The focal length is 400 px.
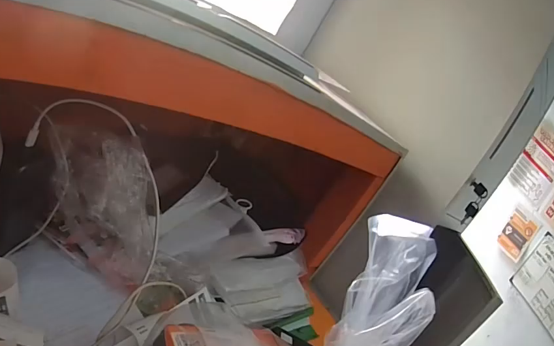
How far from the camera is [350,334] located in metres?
0.217

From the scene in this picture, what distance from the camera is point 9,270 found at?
0.288 m

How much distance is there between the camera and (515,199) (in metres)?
2.241

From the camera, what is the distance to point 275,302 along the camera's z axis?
0.584 meters
